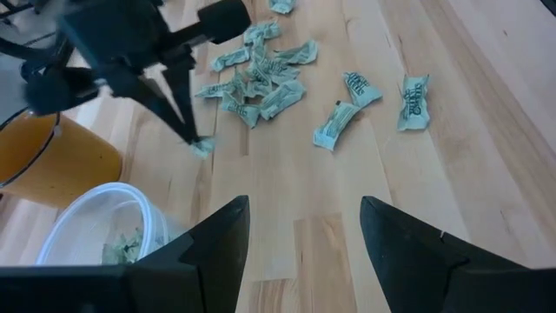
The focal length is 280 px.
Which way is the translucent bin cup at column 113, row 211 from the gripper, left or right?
left
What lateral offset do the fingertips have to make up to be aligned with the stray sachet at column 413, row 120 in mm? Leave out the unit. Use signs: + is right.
112
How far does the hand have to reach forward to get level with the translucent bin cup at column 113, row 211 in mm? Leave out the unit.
115
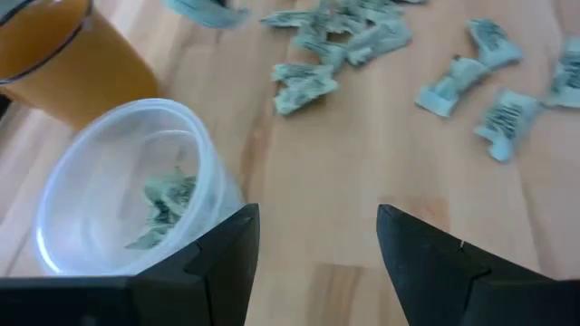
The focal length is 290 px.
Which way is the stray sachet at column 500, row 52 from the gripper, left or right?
right
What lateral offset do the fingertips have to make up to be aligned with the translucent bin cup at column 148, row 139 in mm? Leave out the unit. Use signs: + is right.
-104
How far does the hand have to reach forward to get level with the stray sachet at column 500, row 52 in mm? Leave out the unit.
139
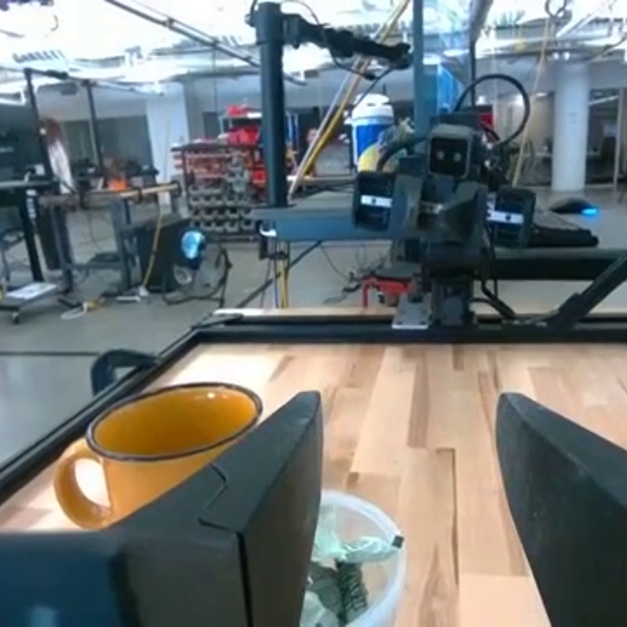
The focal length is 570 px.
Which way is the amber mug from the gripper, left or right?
left
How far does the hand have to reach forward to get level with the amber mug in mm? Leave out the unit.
206
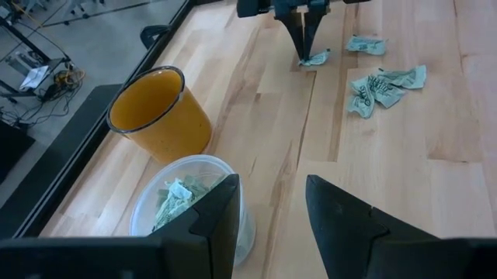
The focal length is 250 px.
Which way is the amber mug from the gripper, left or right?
left
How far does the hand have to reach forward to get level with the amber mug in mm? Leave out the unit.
192
